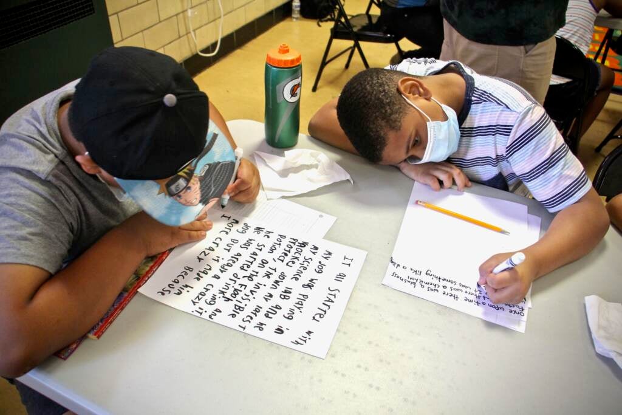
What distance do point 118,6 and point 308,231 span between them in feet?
6.04

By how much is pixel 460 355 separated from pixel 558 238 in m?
0.34

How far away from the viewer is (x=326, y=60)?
2982 mm

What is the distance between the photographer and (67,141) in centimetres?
67

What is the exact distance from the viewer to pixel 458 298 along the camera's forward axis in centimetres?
72

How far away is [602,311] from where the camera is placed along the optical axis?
70 centimetres

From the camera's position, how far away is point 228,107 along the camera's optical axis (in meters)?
2.52

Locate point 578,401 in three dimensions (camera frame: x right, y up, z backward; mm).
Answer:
(384, -278, -601)

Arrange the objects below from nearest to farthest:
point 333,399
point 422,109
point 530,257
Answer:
1. point 333,399
2. point 530,257
3. point 422,109

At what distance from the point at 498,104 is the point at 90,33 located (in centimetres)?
177

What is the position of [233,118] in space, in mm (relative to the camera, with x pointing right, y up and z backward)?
(-445, 513, -2406)

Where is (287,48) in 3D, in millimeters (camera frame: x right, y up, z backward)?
(-53, 359, -944)

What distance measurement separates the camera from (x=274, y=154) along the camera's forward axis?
1.05 metres

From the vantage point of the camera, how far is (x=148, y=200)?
25.6 inches

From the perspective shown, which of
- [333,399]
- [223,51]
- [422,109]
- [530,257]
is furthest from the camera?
[223,51]

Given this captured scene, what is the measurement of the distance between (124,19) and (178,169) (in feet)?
6.20

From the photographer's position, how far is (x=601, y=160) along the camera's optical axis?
7.54 ft

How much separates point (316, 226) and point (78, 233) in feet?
1.40

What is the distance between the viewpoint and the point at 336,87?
111 inches

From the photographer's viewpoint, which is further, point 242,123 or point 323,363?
point 242,123

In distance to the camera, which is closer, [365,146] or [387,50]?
[365,146]

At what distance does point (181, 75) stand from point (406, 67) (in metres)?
0.70
